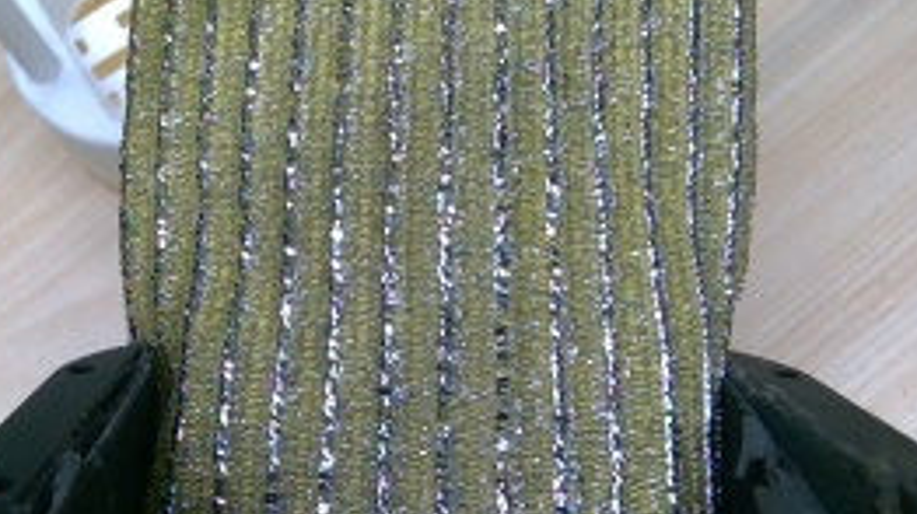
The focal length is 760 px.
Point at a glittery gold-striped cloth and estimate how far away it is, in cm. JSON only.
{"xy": [442, 124], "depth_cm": 8.6}
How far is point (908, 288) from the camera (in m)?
0.16
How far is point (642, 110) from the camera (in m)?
0.09
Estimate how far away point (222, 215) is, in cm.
8.9
